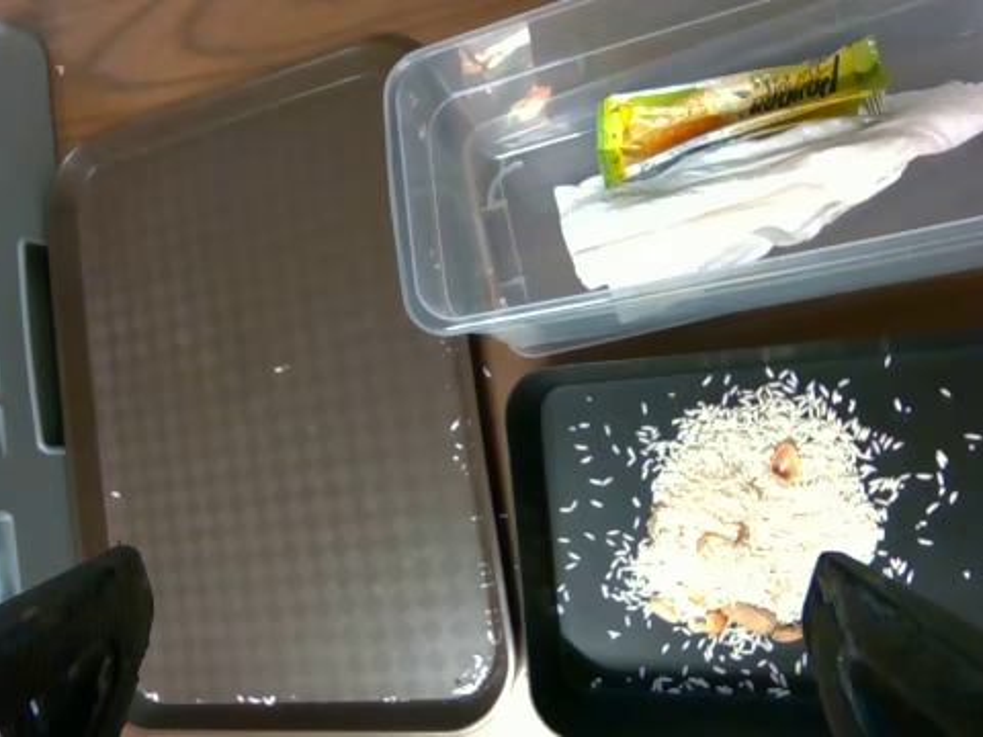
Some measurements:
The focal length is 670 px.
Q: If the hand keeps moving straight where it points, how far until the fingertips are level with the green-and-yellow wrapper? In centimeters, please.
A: about 27.0 centimetres
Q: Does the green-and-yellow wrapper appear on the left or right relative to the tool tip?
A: right
